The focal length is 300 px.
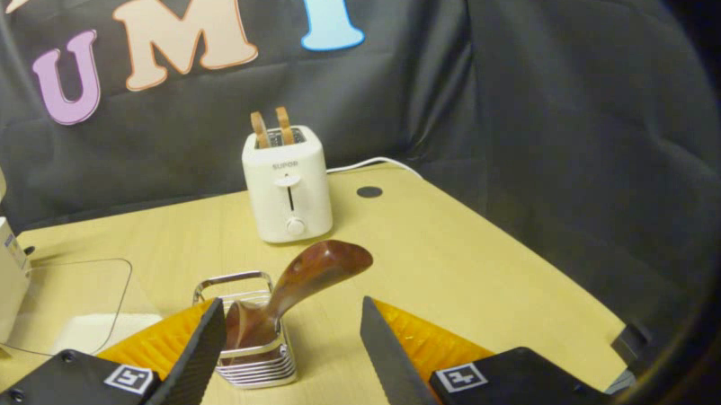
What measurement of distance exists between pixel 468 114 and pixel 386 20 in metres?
0.38

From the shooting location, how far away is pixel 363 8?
0.61 meters

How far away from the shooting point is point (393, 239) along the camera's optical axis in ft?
1.46

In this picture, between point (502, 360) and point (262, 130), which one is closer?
point (502, 360)

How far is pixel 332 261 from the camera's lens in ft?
0.50

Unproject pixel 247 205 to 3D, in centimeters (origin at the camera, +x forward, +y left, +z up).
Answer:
(56.9, 23.3, -0.8)

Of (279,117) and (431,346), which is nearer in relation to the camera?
(431,346)

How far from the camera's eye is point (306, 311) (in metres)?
0.32

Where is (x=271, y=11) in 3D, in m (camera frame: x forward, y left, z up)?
(0.566, 0.197, 0.563)

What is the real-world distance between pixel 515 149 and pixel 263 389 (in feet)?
2.72

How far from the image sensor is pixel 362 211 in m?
0.53

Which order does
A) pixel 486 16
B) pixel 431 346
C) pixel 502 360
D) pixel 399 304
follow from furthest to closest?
pixel 486 16
pixel 399 304
pixel 431 346
pixel 502 360

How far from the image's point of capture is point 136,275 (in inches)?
13.66

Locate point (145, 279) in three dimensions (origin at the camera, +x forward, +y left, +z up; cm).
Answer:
(34.1, 32.3, -14.5)

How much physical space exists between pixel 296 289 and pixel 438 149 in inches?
28.15

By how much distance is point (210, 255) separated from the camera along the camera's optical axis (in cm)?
40.9

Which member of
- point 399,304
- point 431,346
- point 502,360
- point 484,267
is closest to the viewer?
point 502,360

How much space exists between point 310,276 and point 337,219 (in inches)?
13.62

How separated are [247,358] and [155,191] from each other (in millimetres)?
663

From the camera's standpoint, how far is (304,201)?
15.95 inches

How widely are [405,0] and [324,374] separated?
2.986ft

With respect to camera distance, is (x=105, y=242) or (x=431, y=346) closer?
(x=431, y=346)

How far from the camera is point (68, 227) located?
459 mm
